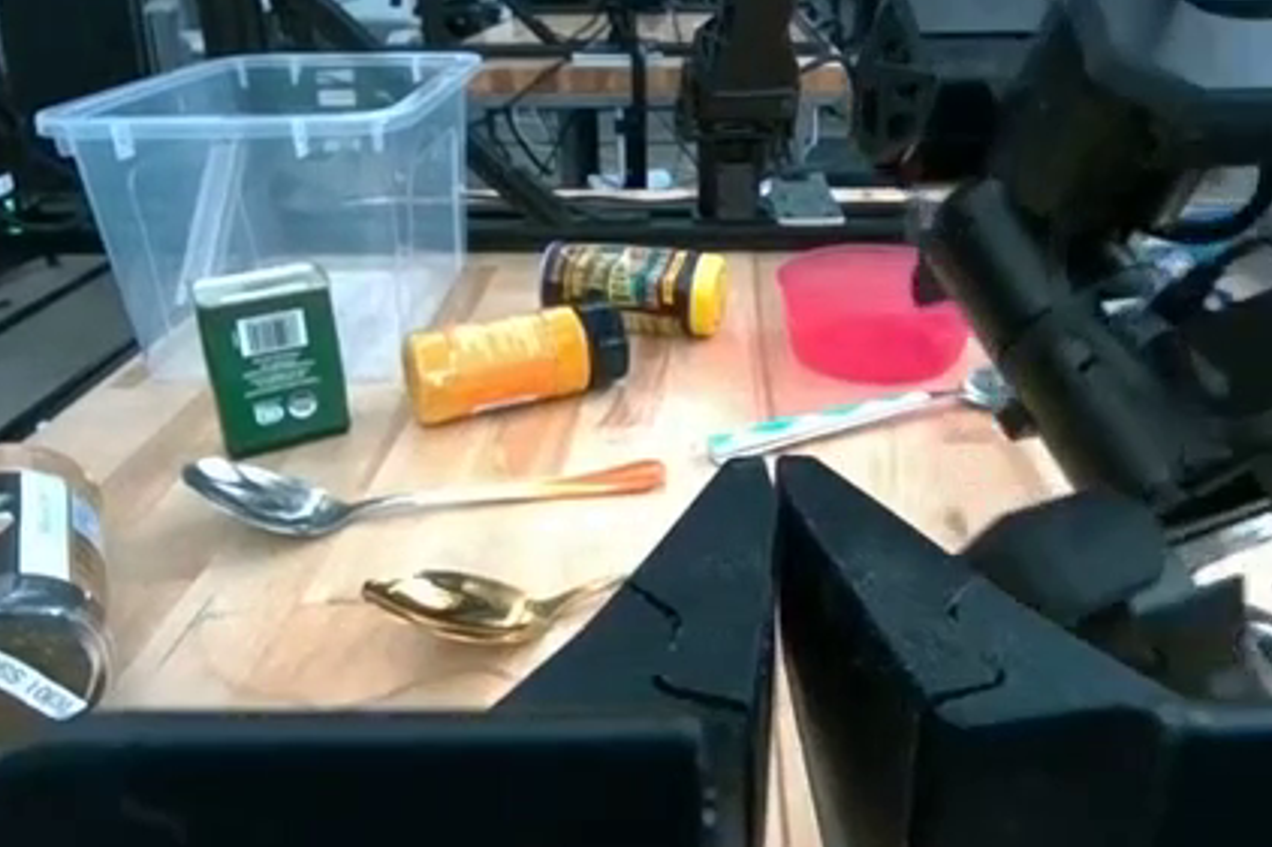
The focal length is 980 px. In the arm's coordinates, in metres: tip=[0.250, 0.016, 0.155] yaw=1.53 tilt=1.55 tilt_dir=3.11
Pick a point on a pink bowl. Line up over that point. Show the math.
Pink bowl: pixel (872, 336)
Where the gripper would land: below the picture
Error right in the picture ≈ 0.072 m
Error up in the picture ≈ 0.402 m
Picture right, in the arm's axes = (cos(yaw), sin(yaw)) = (cos(1.53), sin(1.53)) = (0.041, 0.999)
Picture up, in the arm's axes = (-sin(yaw), cos(yaw)) = (-0.999, 0.041)
Move = error right × picture right + error up × picture up = 0.072 × (0.041, 0.999) + 0.402 × (-0.999, 0.041) = (-0.399, 0.088) m
Target = tip + move = (0.250, 0.016) + (-0.399, 0.088) = (-0.149, 0.104) m
Length of the move = √((-0.399)² + 0.088²) = 0.409 m
Lined up already (within 0.02 m)? 0.409 ≥ 0.02, so no
